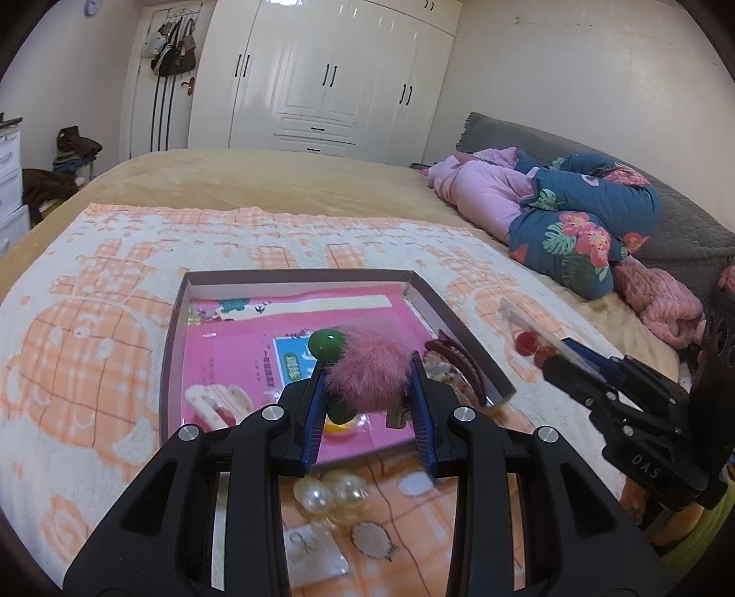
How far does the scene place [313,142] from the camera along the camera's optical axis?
232.2 centimetres

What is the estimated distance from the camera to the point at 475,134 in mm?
1817

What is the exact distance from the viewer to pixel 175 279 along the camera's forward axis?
1.009ft

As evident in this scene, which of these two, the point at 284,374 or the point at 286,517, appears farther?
the point at 284,374

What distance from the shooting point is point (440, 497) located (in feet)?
0.561

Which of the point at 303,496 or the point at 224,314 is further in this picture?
the point at 224,314

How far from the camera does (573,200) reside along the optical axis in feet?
2.050

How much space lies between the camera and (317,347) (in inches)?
3.92

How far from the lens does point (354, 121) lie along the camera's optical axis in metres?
2.327

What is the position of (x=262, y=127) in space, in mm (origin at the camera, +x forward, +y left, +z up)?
(2070, 928, 1458)

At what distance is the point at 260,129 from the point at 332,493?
265.7cm

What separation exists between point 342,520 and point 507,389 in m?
0.198

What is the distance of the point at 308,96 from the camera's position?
204.5 centimetres

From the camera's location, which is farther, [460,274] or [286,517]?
[460,274]

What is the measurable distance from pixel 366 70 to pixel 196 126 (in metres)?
1.623

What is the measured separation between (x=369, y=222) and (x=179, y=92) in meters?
2.894

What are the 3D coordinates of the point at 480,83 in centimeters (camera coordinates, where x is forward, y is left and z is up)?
(187.8, -102.1, 188.1)

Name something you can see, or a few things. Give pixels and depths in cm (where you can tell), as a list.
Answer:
- shallow box [172,331]: 20.6 cm
- small clear packet [313,546]
- pink fluffy pom-pom hair clip [370,374]: 9.1 cm
- green bead [325,343]: 9.8 cm
- orange-patterned blanket [92,344]
- dark red clip [459,358]: 28.1 cm
